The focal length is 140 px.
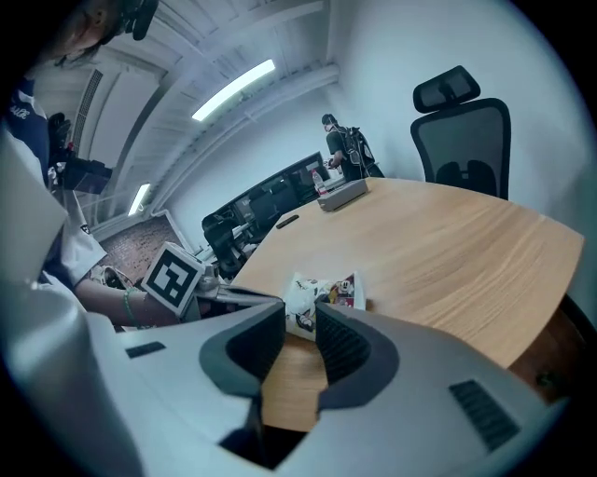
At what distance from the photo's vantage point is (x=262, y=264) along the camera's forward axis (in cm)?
49.1

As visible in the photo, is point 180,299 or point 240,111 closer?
point 180,299

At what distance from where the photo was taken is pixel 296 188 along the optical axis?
301.1 centimetres

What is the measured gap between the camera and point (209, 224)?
4.971 ft

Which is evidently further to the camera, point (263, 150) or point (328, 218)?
point (263, 150)

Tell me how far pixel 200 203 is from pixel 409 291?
4209mm

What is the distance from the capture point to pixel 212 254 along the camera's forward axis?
59.75 inches

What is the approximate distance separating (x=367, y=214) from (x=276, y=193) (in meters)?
2.402

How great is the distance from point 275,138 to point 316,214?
2.654 meters

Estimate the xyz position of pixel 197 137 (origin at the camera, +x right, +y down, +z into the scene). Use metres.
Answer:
(-2.266, -2.238, 2.370)

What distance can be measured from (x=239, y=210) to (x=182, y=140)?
2.083 meters

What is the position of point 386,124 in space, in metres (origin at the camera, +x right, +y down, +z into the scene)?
(1.133, -1.447, 1.346)

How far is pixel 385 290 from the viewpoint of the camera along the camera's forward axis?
0.594 ft

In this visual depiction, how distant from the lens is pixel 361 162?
1.329 meters

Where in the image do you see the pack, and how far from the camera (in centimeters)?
(340, 291), 17.6 centimeters

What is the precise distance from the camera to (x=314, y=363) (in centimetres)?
13.6

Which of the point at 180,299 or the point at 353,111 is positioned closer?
the point at 180,299

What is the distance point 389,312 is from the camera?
15.0cm
